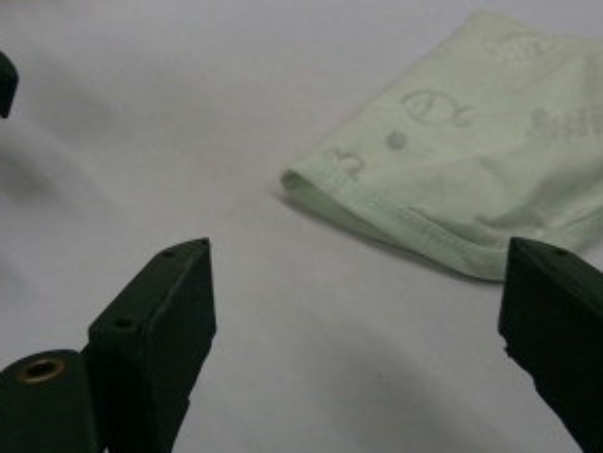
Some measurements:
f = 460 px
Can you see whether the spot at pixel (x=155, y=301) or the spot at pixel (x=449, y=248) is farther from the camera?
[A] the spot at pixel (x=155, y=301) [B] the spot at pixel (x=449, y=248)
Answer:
B
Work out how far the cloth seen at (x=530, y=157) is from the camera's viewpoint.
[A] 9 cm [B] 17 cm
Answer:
B
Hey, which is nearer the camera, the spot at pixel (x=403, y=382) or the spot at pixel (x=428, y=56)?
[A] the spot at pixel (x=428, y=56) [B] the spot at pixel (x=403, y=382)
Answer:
B
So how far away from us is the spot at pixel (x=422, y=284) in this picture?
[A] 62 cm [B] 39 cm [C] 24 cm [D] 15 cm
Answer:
D
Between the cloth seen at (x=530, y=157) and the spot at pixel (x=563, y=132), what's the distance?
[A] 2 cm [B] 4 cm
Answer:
A
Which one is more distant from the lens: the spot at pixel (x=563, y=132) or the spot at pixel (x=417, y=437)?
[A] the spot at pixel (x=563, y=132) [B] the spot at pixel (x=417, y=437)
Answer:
A
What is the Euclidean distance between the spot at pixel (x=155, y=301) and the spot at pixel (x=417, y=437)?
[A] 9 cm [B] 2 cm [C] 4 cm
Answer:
A
